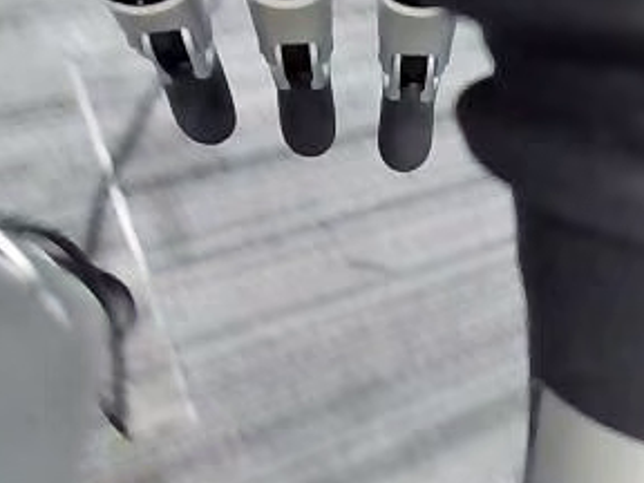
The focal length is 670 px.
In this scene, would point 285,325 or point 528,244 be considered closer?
point 528,244

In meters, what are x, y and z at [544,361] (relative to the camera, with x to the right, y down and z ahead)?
(0.023, 0.013, 0.069)

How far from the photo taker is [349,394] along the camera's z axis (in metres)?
0.603

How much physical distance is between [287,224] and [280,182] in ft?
0.136

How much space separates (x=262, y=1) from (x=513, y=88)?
0.354 feet

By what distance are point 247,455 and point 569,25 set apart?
0.581 meters

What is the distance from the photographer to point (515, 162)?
57 millimetres

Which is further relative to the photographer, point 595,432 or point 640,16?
point 595,432

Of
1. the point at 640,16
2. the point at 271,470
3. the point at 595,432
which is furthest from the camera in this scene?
the point at 271,470

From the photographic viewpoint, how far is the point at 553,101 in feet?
0.175

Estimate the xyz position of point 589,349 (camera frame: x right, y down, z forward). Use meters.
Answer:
(0.026, 0.010, 0.062)

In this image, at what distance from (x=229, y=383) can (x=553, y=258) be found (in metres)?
0.567

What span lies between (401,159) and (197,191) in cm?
47.4

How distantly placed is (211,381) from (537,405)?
0.553 m

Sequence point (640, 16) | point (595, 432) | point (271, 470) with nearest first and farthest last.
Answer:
point (640, 16)
point (595, 432)
point (271, 470)

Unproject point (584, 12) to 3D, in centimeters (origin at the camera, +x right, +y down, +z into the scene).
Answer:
(1.9, -1.6, 4.7)

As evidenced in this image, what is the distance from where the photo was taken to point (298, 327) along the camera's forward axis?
2.034ft

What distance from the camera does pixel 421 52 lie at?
0.504ft

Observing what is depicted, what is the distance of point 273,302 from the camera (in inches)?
24.57

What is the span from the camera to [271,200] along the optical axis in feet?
2.122

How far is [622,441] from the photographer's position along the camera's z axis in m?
0.064

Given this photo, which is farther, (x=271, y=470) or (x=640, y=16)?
(x=271, y=470)

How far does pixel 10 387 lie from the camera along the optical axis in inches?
6.63
